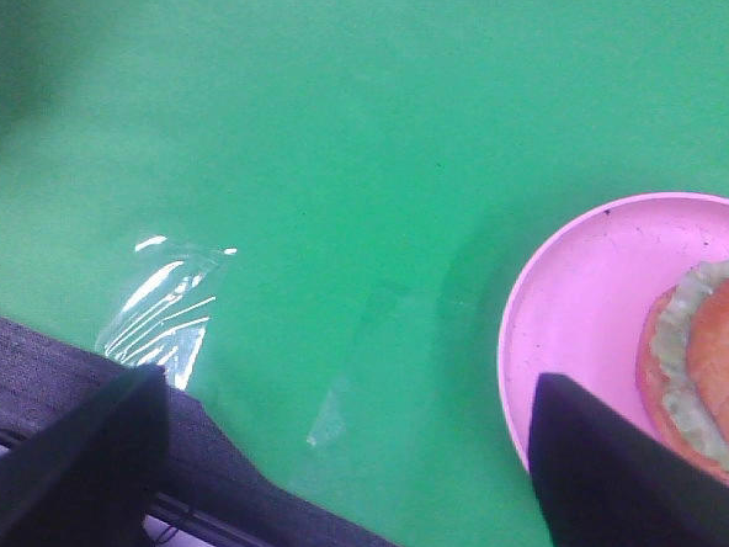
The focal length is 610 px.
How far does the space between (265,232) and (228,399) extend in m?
0.097

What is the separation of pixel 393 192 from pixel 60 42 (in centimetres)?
24.0

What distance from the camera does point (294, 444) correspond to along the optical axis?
332 mm

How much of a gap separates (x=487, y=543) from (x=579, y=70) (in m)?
0.276

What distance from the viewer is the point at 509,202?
360mm

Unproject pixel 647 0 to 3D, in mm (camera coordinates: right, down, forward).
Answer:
(177, -171, 387)

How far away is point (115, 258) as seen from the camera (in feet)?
1.185

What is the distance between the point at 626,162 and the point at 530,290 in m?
0.101

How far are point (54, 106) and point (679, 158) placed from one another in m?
0.381

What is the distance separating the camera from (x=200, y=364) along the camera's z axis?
0.344 m

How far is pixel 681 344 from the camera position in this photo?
0.297 m

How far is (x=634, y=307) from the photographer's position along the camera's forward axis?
1.115 feet

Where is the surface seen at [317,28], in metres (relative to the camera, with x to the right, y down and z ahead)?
(-0.030, -0.157, 0.390)

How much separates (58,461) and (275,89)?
12.92 inches

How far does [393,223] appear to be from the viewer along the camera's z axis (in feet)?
1.176

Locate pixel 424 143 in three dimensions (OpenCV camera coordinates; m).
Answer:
(0.036, -0.078, 0.369)

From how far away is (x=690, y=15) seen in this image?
38.4 cm

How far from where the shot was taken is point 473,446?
0.329m

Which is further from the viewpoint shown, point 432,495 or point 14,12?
point 14,12
